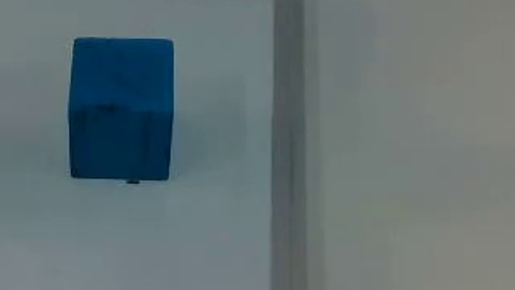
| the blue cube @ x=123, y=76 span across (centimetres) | 4.9 |
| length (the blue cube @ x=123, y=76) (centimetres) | 6.8 |
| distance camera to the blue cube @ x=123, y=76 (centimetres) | 46.6 |
